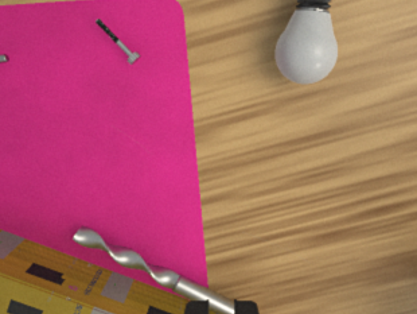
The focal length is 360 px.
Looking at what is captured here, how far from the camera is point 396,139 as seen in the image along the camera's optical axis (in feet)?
0.659

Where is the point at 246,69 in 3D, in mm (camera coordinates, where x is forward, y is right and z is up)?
(195, 21, 48)

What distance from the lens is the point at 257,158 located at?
0.209 metres

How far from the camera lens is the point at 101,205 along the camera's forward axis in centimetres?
22.3

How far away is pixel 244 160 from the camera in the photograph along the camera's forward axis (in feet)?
0.689

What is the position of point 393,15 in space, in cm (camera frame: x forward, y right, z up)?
(18.2, 9.7, 7.4)

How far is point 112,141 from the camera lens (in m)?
0.211

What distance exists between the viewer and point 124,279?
0.232m

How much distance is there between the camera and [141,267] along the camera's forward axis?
0.223m

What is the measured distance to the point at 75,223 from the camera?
0.227 meters

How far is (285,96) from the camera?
19.8 cm
